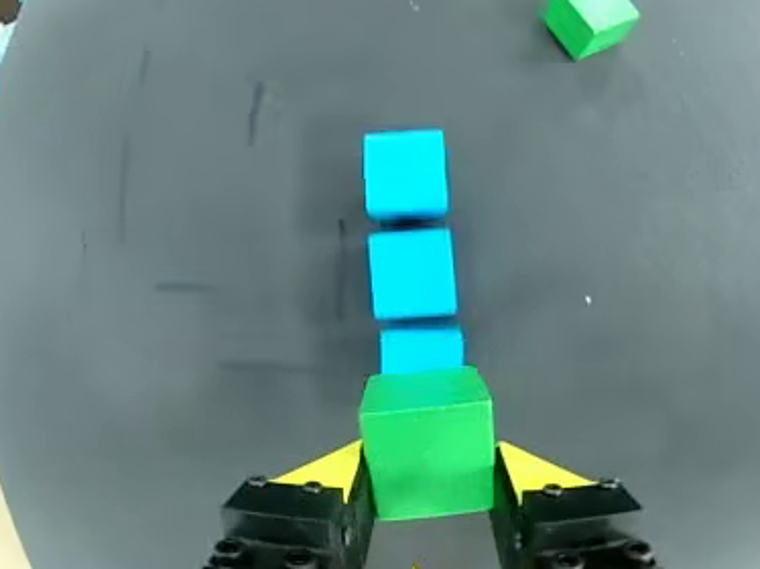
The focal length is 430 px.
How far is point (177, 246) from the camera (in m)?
0.188
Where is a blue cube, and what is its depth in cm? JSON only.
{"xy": [405, 165], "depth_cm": 15.5}
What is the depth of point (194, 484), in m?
0.192
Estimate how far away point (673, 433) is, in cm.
18.4
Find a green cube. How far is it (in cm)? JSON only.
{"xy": [427, 419], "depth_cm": 9.3}
